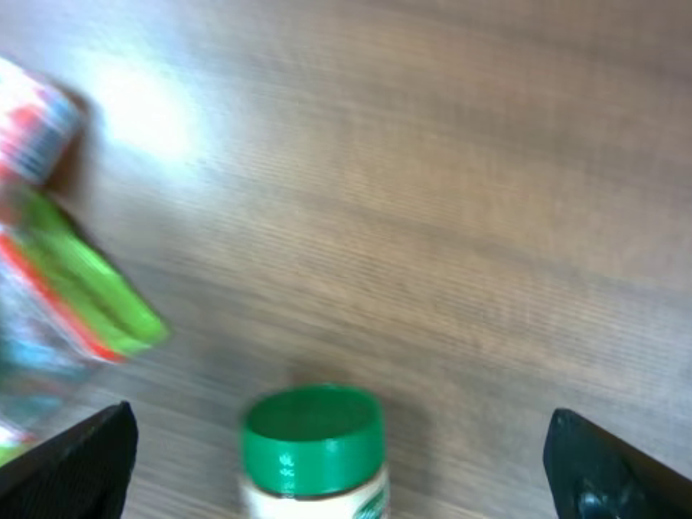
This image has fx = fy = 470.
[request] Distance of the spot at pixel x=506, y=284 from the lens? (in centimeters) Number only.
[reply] 23.9
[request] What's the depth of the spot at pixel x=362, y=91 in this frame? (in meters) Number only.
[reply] 0.238
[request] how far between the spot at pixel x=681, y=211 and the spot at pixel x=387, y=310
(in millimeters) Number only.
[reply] 152
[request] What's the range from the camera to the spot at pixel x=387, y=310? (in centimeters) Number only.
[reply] 24.6
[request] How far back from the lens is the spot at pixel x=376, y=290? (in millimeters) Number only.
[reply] 246
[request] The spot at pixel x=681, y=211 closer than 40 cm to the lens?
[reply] Yes
